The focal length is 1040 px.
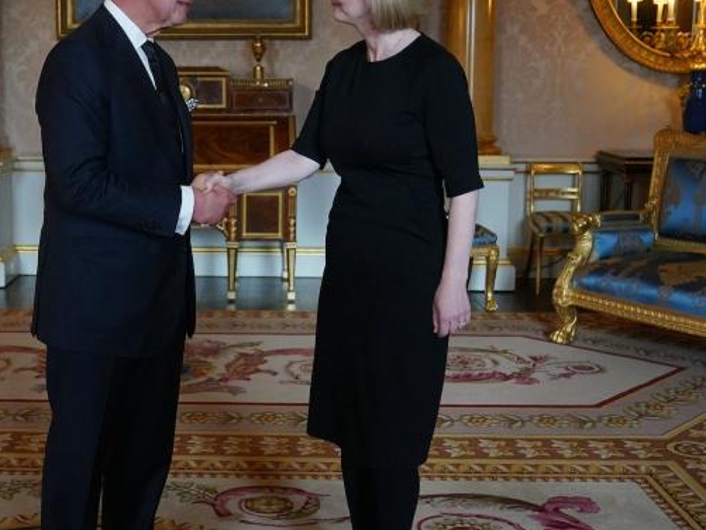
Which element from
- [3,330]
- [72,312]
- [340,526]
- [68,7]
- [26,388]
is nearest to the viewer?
[72,312]

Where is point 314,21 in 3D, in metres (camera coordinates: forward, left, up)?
(6.74, 0.25, 1.59)

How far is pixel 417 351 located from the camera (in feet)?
7.54

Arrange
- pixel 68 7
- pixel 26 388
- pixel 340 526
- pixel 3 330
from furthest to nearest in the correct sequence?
pixel 68 7 > pixel 3 330 > pixel 26 388 > pixel 340 526

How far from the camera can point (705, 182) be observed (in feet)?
17.8

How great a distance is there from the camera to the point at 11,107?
22.2ft

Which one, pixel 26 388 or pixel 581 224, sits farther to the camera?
pixel 581 224

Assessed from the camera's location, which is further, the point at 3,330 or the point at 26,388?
the point at 3,330

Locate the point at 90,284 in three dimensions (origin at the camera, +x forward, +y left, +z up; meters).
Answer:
(2.16, 0.55, -0.04)

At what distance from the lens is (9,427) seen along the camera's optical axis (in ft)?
12.4

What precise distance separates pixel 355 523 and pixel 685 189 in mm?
3579

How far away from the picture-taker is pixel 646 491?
3.43 meters

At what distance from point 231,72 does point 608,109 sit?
8.18ft

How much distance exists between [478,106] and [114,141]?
4.72 metres

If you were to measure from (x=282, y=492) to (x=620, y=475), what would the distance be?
1.12 meters

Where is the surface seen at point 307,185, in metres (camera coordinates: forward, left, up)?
(6.92, 0.30, 0.53)

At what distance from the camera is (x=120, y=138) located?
7.04ft

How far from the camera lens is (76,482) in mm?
2263

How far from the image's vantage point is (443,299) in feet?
7.37

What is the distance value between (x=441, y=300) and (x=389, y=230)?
18cm

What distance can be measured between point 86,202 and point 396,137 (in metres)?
0.66

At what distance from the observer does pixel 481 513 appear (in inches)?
126

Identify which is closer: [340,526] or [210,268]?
[340,526]
